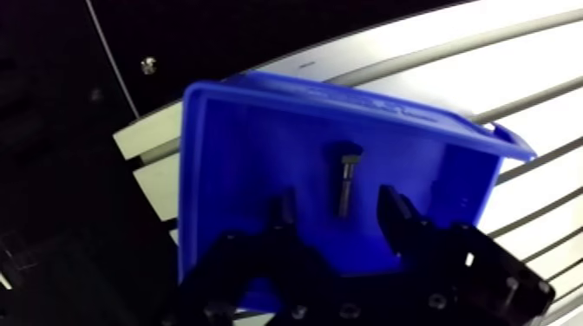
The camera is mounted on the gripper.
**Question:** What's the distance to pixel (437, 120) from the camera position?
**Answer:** 5.8 inches

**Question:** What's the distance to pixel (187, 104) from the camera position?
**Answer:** 4.4 inches

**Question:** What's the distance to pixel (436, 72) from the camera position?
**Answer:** 7.0 inches

